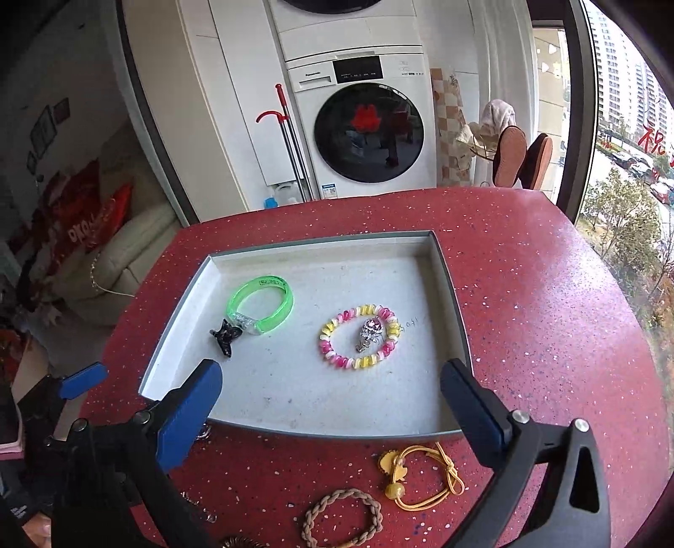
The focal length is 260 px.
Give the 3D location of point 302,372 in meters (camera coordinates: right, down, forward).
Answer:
(-0.024, 0.074, 0.218)

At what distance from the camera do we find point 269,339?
0.822 feet

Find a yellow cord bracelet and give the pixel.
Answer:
[421, 474]

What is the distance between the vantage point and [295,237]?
37.7 centimetres

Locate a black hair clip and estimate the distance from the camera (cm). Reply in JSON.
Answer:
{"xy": [226, 334], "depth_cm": 24.7}

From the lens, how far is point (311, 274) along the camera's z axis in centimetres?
30.5

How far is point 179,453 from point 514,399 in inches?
8.89

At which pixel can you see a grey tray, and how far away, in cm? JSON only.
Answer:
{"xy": [458, 320], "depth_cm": 18.7}

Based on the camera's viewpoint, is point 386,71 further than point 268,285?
Yes

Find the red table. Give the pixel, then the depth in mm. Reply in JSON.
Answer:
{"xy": [547, 320], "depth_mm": 194}

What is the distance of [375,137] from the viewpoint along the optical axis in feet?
3.318

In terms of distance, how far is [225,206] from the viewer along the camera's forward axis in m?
1.019

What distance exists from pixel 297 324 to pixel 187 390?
0.178 meters

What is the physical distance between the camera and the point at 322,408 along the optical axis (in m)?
0.192

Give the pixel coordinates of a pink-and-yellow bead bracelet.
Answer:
(359, 337)

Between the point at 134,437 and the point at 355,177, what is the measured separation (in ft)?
4.208

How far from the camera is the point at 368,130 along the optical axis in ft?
3.240

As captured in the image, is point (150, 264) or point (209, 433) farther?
point (150, 264)

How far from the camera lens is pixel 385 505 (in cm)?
13.1

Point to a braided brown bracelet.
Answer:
(343, 517)

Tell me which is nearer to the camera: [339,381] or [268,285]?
[339,381]

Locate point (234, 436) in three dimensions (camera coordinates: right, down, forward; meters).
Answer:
(-0.082, 0.128, 0.188)

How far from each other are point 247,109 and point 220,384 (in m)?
1.270
